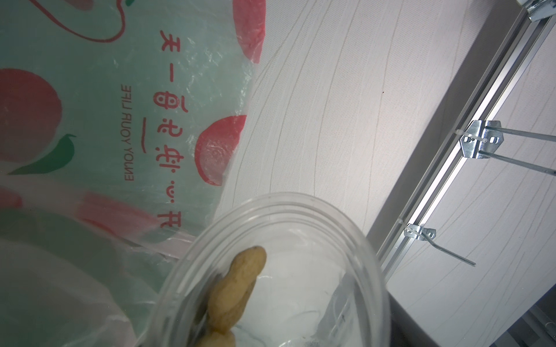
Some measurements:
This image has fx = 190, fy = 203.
* **lens-to-spot at pixel x=359, y=133 distance (inches):** 15.3
* **lens-to-spot at pixel x=329, y=171 distance (inches):** 16.5
* **lens-to-spot at pixel x=489, y=32 distance (inches):** 12.6
* **lens-to-spot at pixel x=418, y=105 distance (inches):** 14.3
* **lens-to-spot at pixel x=57, y=126 distance (inches):** 4.9
* **lens-to-spot at pixel x=280, y=81 distance (inches):** 15.1
